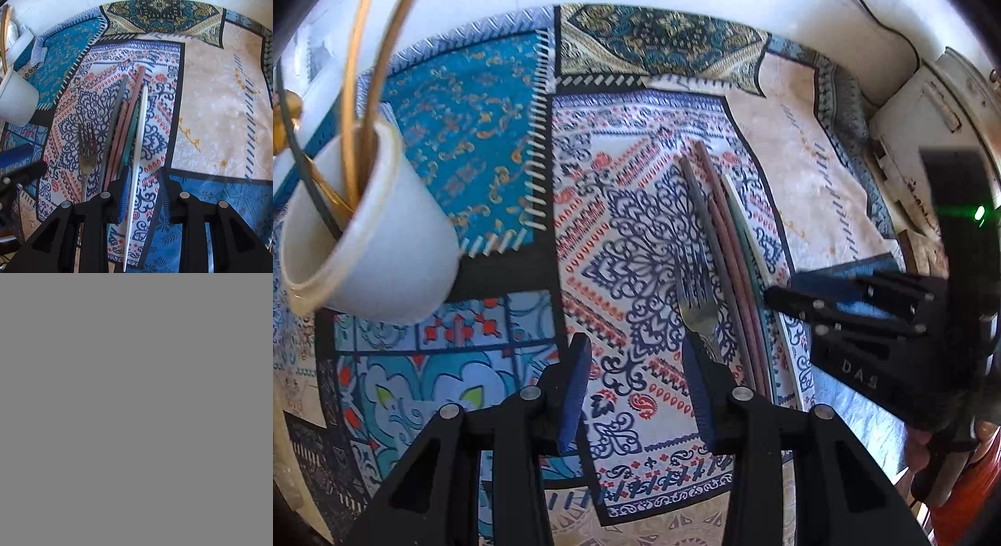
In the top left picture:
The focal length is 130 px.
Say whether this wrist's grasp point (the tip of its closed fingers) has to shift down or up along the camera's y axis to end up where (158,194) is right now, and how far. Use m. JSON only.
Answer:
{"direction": "down", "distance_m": 0.019}

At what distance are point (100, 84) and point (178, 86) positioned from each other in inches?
4.02

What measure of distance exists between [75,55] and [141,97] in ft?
0.60

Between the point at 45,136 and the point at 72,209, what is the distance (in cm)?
14.7

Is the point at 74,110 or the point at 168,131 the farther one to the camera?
the point at 74,110

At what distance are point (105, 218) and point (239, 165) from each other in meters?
0.14

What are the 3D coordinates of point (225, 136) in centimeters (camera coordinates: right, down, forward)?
(9.9, -0.1, 12.0)

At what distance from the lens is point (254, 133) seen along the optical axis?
4.41 inches

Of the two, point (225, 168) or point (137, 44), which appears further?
point (137, 44)

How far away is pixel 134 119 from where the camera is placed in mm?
138

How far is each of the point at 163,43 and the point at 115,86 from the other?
0.362 ft

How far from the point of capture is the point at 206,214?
5.9 cm

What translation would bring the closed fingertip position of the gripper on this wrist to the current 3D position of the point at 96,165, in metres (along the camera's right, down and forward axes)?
(-0.052, -0.006, 0.009)

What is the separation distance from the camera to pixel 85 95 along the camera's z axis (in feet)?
0.54

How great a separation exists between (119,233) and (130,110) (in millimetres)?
140

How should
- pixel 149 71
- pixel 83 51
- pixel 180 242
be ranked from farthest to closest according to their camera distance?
pixel 83 51, pixel 149 71, pixel 180 242

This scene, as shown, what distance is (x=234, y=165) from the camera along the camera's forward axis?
11.0cm

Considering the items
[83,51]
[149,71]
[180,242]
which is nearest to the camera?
[180,242]

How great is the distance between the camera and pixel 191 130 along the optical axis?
0.421 ft

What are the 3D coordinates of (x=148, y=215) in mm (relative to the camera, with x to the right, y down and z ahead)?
(12, 81, 115)

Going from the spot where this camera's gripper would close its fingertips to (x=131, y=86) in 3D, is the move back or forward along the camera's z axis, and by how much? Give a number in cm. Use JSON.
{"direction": "forward", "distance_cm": 2.8}

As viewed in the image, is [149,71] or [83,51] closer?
[149,71]

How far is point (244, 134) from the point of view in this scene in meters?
0.12

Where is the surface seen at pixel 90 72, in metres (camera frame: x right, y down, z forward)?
(-0.073, -0.099, 0.176)

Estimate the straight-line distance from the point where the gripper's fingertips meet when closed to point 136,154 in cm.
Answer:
2.2

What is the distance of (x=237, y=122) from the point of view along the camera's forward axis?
0.395 feet

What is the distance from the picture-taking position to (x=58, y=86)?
7.23 inches
